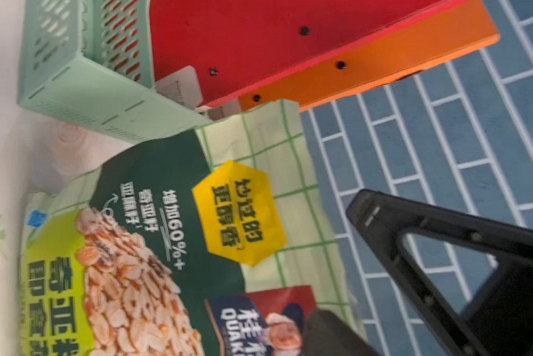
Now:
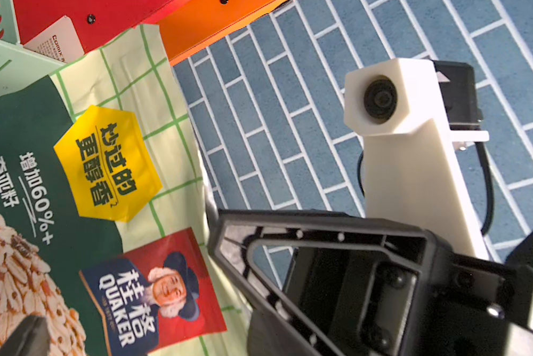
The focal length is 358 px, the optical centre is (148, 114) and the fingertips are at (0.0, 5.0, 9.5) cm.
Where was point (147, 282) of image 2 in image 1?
[265, 323]
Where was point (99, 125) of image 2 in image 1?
[234, 178]
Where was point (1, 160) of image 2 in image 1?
[148, 192]
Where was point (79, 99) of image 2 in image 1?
[218, 153]
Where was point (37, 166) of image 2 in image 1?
[176, 202]
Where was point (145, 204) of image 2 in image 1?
[270, 254]
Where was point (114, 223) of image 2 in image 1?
[239, 265]
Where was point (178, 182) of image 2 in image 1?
[303, 242]
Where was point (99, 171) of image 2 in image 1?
[231, 217]
